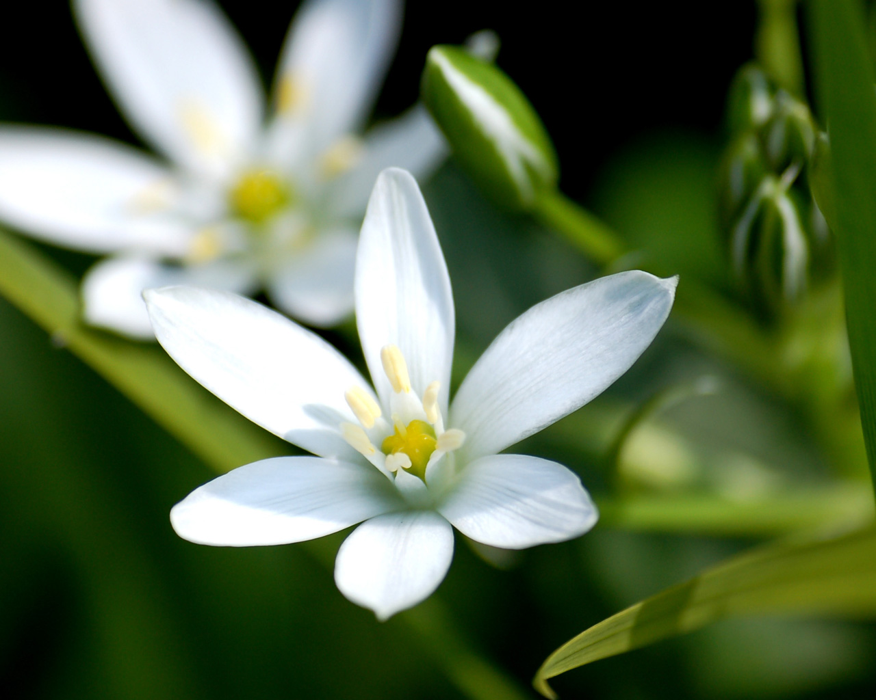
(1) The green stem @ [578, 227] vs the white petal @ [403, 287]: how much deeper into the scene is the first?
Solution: 2.1 centimetres.
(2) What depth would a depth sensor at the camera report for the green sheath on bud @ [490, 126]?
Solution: 11.6 centimetres.
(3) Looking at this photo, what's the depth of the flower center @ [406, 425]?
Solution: 10.9 centimetres.
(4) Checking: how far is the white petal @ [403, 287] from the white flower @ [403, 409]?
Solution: 1.0 centimetres.
